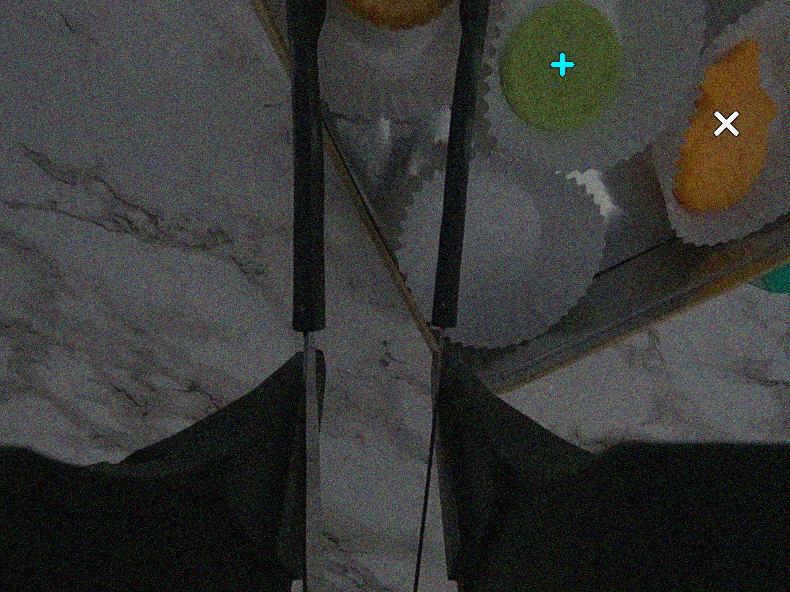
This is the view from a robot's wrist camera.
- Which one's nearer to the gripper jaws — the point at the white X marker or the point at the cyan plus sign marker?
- That's the point at the cyan plus sign marker.
